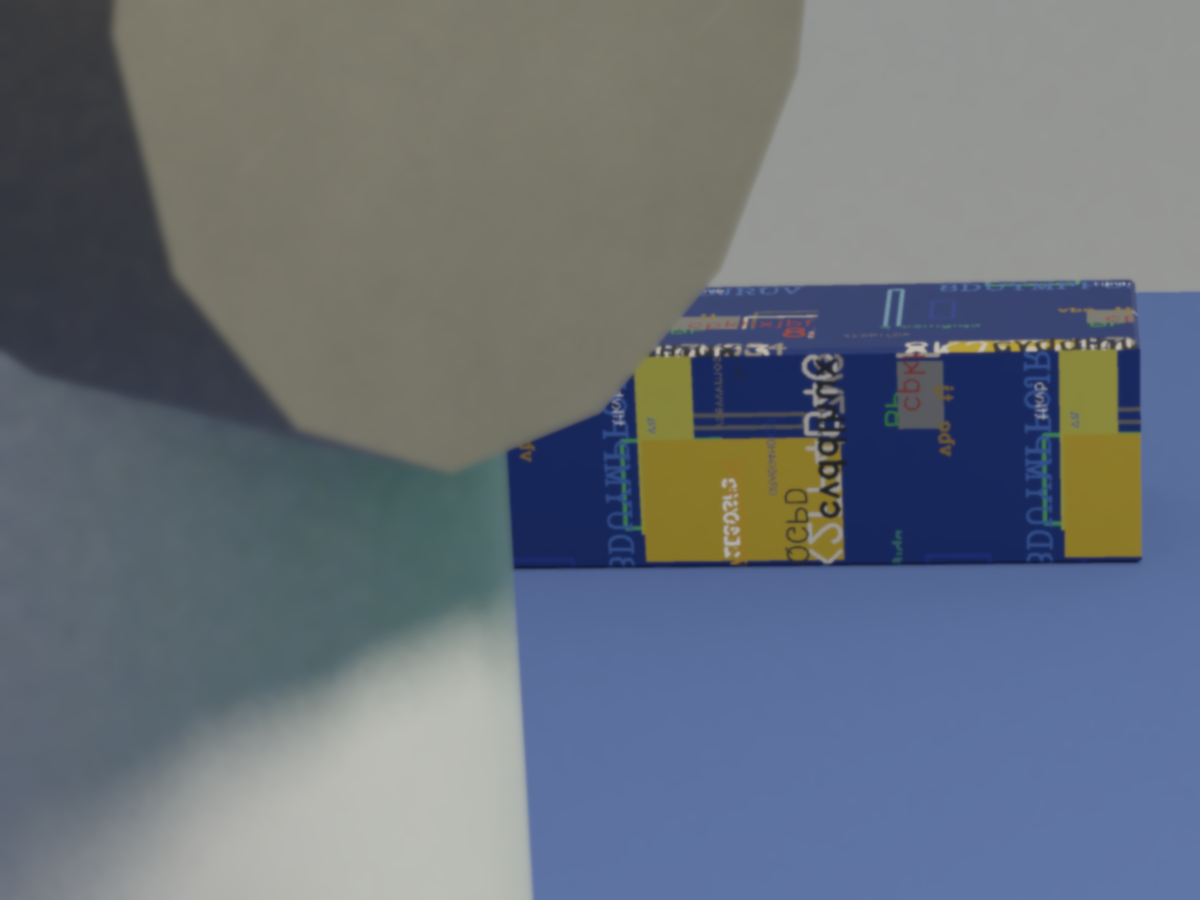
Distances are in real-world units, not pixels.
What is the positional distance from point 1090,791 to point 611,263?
0.24 metres

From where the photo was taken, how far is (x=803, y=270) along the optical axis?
323.1 cm

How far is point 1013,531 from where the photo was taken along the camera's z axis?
653mm

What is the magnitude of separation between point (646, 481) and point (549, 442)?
0.055 ft

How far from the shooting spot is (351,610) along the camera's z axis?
35.2 cm

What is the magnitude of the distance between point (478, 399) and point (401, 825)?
45 mm

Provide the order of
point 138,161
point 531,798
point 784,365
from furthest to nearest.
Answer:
point 784,365, point 531,798, point 138,161

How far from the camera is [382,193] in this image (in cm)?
32.4

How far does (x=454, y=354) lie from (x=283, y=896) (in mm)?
54

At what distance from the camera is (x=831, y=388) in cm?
64.9

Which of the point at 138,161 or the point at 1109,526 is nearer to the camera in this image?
the point at 138,161

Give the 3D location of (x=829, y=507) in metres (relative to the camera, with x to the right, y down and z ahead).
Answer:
(0.037, 0.009, 0.655)

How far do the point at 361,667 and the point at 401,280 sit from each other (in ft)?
0.14

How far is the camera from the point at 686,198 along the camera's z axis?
14.03 inches

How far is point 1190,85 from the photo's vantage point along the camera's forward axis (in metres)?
3.78

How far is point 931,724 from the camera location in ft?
1.94

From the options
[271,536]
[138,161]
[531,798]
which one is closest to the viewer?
[138,161]

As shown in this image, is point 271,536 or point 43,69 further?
point 271,536

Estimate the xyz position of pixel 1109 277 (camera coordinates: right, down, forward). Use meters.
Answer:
(0.398, -0.135, 3.169)

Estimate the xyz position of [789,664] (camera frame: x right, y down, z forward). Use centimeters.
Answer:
(2.9, 3.3, 61.8)

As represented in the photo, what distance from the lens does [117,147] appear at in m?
0.30

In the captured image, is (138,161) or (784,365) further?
(784,365)

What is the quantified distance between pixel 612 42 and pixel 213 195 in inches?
1.94
